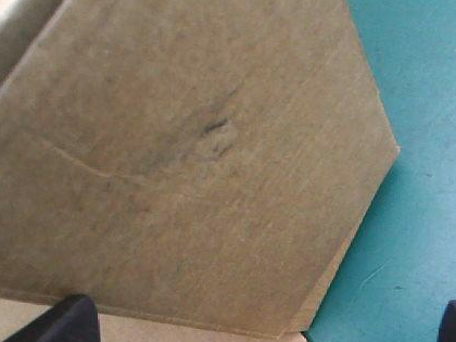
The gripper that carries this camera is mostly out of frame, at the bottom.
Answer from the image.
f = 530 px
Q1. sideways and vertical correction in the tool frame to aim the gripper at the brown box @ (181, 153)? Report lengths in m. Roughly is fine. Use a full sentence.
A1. The alignment correction needed for the brown box @ (181, 153) in gripper coordinates is 0.02 m to the left and 0.04 m up.

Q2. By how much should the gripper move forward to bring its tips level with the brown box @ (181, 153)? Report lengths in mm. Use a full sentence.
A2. Moving straight along its axis, the tool tip reaches the level of the brown box @ (181, 153) after 16 mm.

